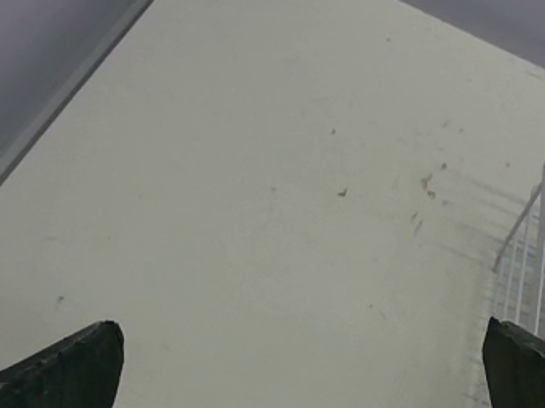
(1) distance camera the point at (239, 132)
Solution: Somewhere near 54.0 centimeters.
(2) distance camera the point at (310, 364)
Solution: Somewhere near 43.2 centimeters.
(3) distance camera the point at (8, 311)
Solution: Somewhere near 41.6 centimeters.
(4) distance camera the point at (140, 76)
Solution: Somewhere near 55.4 centimeters.
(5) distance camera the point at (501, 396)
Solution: Somewhere near 13.2 centimeters.
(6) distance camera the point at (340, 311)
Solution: Somewhere near 46.0 centimeters.
